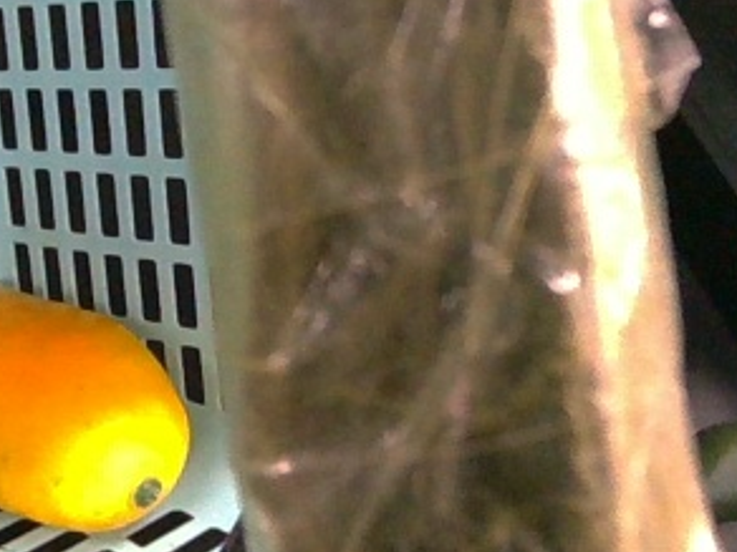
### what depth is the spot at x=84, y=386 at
It's 11.5 in away.

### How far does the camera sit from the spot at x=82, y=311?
It's 12.3 in away.

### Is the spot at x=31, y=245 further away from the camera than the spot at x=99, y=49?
Yep

